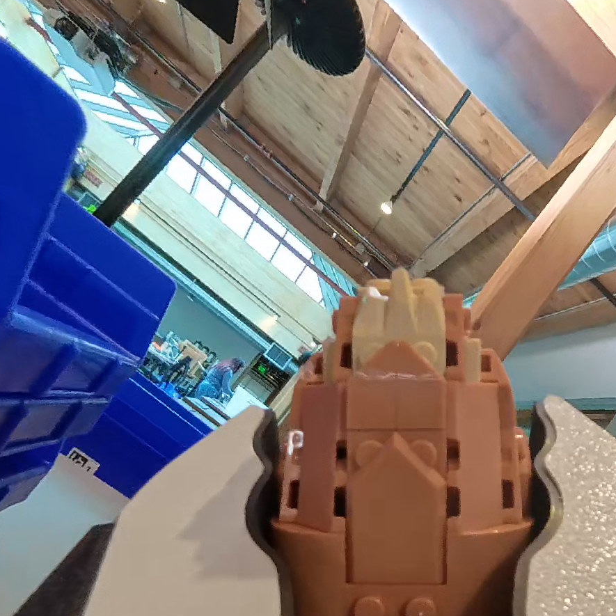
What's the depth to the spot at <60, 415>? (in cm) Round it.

about 27 centimetres

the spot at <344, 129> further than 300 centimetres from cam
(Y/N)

Y

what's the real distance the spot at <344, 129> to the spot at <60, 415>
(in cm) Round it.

about 488 centimetres

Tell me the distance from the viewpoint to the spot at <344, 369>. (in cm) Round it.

about 10 centimetres

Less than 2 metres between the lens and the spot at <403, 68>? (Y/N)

N

